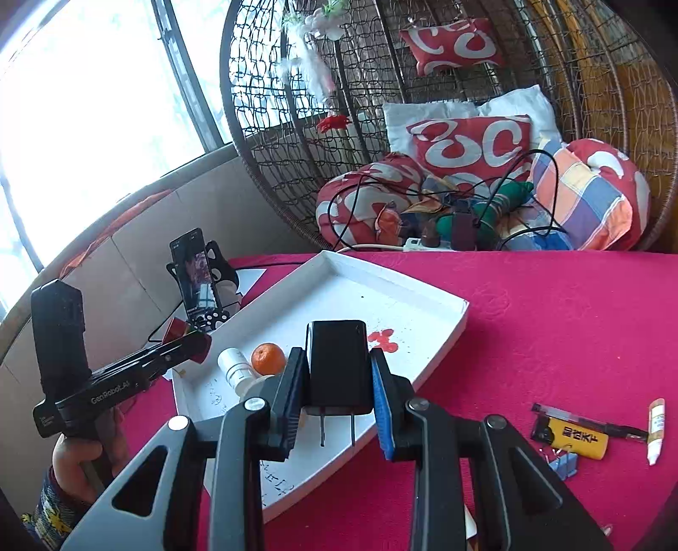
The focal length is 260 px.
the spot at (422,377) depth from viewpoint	0.21 meters
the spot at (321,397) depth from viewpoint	0.10 meters
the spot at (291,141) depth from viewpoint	0.59 meters
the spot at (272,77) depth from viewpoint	0.51 meters
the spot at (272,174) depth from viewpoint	0.53 meters
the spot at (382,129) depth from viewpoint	0.73 meters
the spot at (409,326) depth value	0.28 meters
